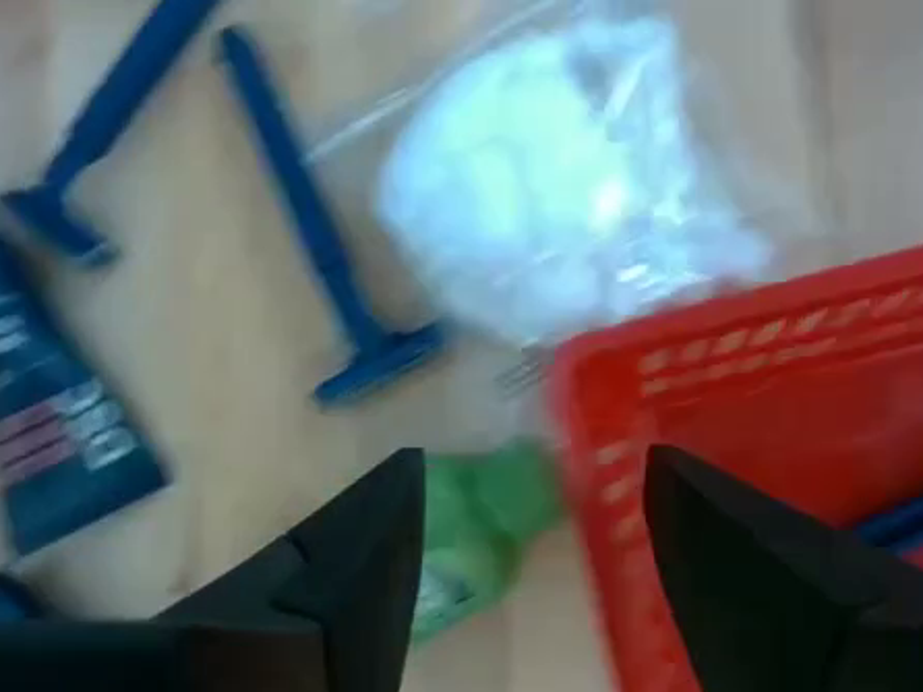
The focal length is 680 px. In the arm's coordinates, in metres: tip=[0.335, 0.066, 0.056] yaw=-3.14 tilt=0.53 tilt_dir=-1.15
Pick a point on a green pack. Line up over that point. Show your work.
Green pack: at (470, 527)
Going straight down, the gripper lands at: (580, 475)
Offset right in the image ≈ -0.025 m
Offset up in the image ≈ -0.012 m
Image right, in the arm's axes = (cos(yaw), sin(yaw)) = (cos(-3.14), sin(-3.14)) = (-1.000, -0.002)
Image up, in the arm's axes = (-sin(yaw), cos(yaw)) = (0.002, -1.000)
Move = offset right × image right + offset up × image up = -0.025 × (-1.000, -0.002) + (-0.012) × (0.002, -1.000) = (0.025, 0.012) m
Target = tip + move = (0.335, 0.066) + (0.025, 0.012) = (0.360, 0.078) m
Length of the move = √(0.025² + 0.012²) = 0.028 m
Lined up before the move (within 0.02 m)? 0.028 ≥ 0.02, so no
